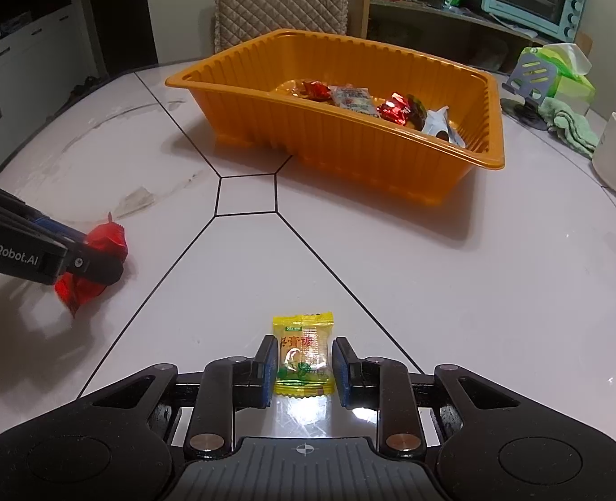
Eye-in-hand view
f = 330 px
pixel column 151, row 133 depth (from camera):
31.9 cm.
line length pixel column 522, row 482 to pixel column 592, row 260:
28.7 cm.
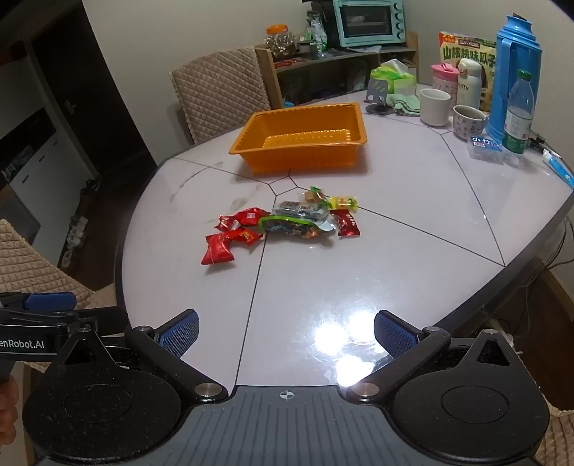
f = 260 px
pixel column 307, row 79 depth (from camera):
142.5 cm.
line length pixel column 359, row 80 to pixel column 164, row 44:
110.0 cm.
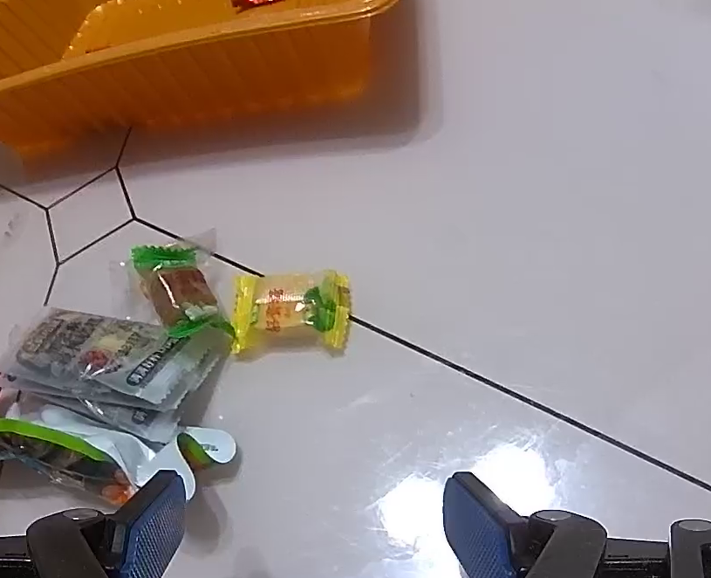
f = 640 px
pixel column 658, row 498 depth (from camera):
18.5 cm.
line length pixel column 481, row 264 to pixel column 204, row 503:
13.4 cm.
